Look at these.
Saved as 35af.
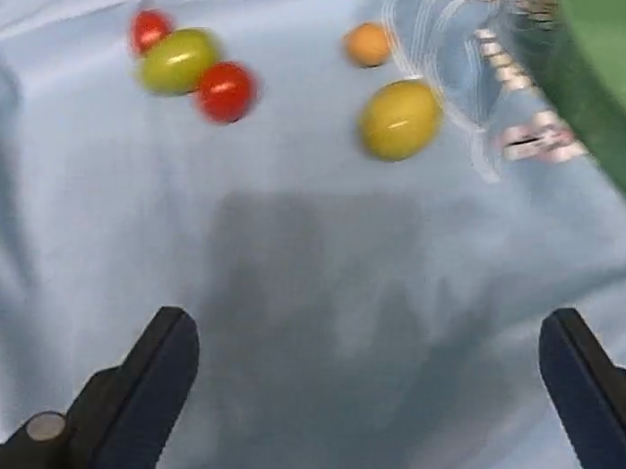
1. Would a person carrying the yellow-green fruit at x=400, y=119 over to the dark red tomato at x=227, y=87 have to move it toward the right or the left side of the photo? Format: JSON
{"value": "left"}
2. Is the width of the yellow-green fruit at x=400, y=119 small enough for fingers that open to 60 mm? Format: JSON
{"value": true}
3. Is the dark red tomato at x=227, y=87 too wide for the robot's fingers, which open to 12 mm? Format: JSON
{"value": true}
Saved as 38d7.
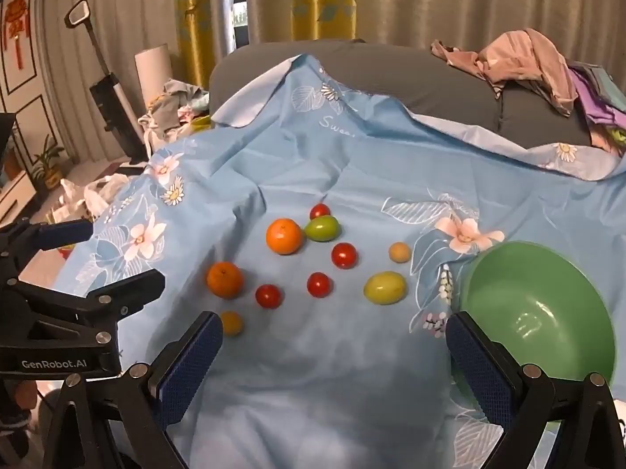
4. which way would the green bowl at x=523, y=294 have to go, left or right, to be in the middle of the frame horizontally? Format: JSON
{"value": "left"}
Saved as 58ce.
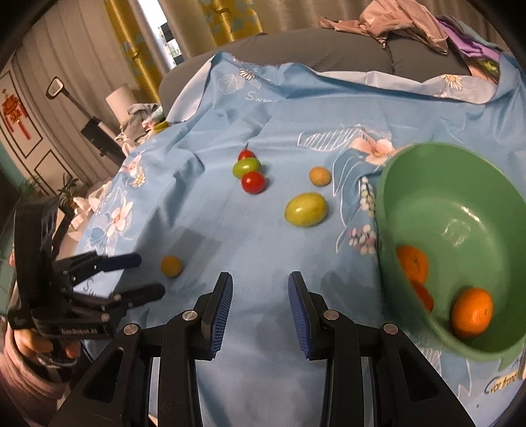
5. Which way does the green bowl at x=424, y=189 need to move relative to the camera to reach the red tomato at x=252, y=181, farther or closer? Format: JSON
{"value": "farther"}
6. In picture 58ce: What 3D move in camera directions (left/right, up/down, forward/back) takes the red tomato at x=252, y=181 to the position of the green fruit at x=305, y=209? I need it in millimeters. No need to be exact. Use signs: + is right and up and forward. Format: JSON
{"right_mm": 56, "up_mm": -41, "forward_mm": -56}
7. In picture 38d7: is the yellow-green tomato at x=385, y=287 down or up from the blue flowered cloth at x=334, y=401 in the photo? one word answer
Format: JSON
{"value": "up"}
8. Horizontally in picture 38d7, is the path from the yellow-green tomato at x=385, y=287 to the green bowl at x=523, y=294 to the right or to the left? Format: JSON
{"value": "right"}
